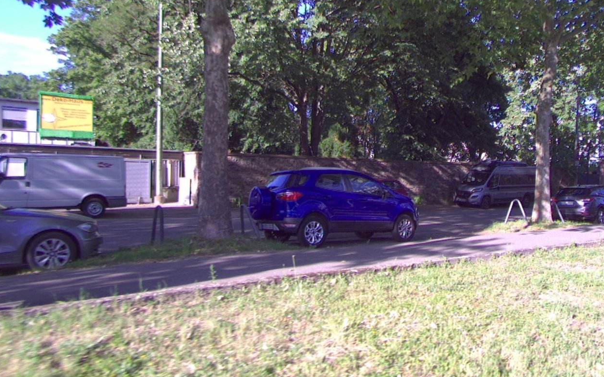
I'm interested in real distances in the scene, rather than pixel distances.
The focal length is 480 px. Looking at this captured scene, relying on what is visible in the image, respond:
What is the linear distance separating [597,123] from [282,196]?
4488 cm

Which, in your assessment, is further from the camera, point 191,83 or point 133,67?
point 133,67

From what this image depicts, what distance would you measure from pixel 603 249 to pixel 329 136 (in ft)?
81.3

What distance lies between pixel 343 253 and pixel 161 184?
1515 cm

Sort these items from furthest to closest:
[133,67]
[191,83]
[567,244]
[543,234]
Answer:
[133,67], [191,83], [543,234], [567,244]

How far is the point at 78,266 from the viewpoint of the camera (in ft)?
23.3

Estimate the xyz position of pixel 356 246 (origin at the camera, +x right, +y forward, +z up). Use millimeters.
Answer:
(1039, 8978, -1059)

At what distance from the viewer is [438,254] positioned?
25.8ft

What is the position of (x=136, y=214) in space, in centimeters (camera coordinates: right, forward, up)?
(-565, 1736, -85)

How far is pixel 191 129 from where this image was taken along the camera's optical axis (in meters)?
25.3

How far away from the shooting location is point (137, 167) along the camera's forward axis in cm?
2126

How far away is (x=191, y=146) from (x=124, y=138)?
1620cm

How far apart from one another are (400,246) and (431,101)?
18634 millimetres

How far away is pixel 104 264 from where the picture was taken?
286 inches

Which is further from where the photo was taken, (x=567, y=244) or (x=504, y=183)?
(x=504, y=183)

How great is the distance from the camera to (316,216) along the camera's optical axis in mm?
9854

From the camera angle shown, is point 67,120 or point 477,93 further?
point 477,93

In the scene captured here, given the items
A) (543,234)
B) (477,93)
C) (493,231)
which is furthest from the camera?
(477,93)

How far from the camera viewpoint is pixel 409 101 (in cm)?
2700

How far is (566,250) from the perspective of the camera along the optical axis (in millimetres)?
7912

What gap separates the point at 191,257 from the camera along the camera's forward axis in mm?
7760

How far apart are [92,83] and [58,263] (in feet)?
107

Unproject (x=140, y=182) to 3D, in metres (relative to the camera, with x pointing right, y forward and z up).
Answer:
(-6.78, 21.34, 0.26)
